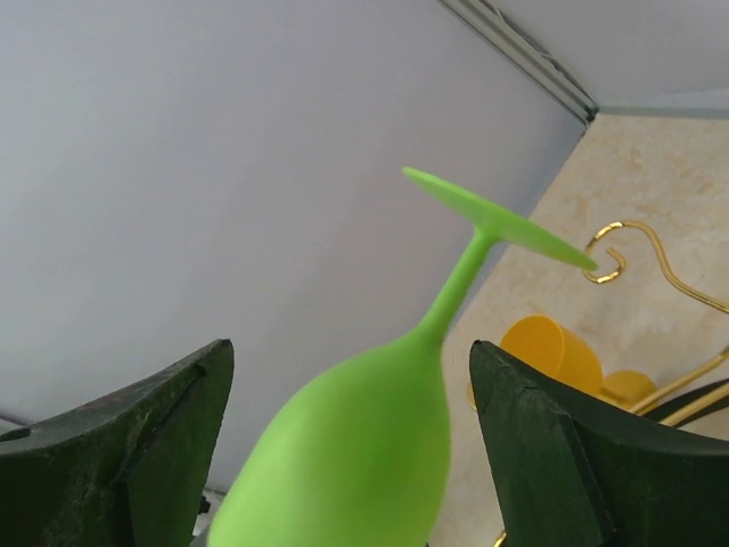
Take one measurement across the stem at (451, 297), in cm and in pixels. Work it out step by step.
Actual size ~ 4.5 cm
Opposite edges: (428, 336), (491, 235)
Size in the image = sqrt((491 - 428)**2 + (336 - 235)**2) = 119 px
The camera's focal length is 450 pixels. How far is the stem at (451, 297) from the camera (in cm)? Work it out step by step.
Distance = focal length * actual size / size in the image = 450 * 4.5 / 119 = 17.0 cm
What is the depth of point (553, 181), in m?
0.774
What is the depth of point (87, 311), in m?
0.745
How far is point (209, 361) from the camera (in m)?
0.121
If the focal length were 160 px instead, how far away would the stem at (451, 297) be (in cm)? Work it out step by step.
Distance = focal length * actual size / size in the image = 160 * 4.5 / 119 = 6.1 cm
